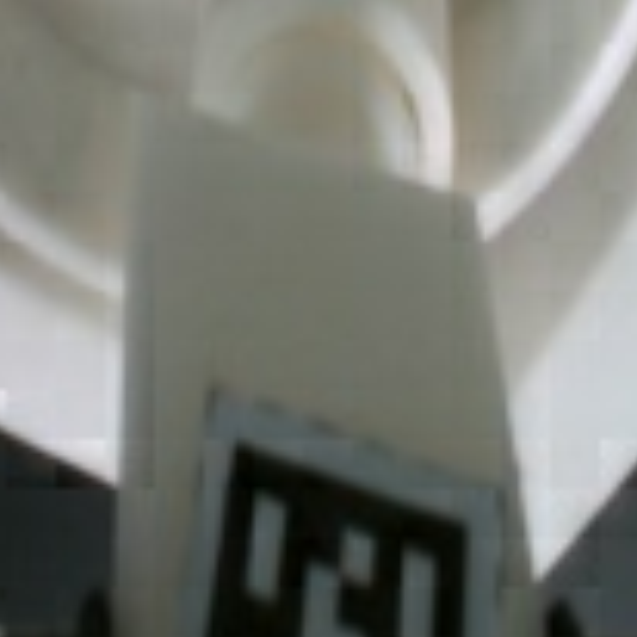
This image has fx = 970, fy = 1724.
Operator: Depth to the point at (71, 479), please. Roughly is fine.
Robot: 207 mm
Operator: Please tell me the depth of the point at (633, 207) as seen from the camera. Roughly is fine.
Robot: 126 mm
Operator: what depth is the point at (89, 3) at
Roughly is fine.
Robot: 136 mm
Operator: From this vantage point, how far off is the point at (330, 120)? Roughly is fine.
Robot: 108 mm
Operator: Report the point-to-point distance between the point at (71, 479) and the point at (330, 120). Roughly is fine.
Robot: 117 mm
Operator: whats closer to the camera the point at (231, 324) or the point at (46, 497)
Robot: the point at (231, 324)
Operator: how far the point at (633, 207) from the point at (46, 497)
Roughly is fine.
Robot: 133 mm
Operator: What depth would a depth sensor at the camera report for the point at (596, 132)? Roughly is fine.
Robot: 134 mm
